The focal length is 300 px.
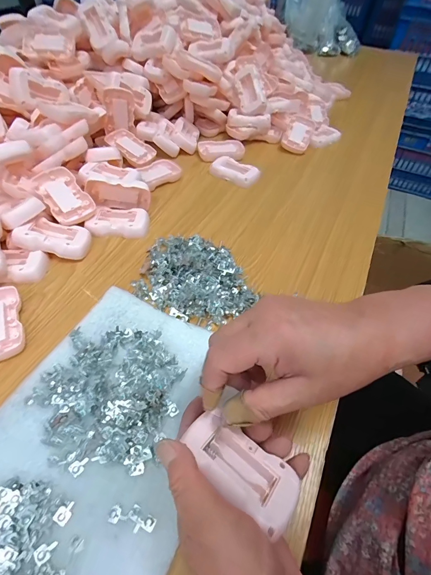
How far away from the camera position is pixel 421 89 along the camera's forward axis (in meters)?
1.37

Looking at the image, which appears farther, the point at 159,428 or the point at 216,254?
the point at 216,254

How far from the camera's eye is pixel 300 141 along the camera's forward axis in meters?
0.62

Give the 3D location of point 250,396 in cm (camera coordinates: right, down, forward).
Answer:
(2.4, 7.4, 20.6)

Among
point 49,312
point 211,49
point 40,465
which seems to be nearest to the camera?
point 40,465

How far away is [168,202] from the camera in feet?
1.64

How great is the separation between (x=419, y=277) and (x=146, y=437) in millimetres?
1007

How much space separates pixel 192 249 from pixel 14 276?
217 mm

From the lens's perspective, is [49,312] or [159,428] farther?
[49,312]

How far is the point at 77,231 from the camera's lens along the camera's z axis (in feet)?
1.33

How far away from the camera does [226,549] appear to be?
0.505ft

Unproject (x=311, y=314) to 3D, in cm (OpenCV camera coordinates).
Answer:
(6.5, 1.8, 20.6)

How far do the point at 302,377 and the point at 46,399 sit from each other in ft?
0.74

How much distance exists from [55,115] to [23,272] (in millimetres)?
243

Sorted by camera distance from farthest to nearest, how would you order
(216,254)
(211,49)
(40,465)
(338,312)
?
(211,49) → (216,254) → (40,465) → (338,312)

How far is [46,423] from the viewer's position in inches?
10.20

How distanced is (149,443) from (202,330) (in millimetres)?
122

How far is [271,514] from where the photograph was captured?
0.19m

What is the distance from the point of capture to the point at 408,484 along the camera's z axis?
0.948ft

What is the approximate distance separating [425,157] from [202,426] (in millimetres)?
2015

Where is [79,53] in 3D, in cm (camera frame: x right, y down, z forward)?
(-27.2, -46.7, 60.5)

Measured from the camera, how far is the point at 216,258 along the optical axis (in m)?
0.39

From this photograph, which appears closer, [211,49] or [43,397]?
[43,397]
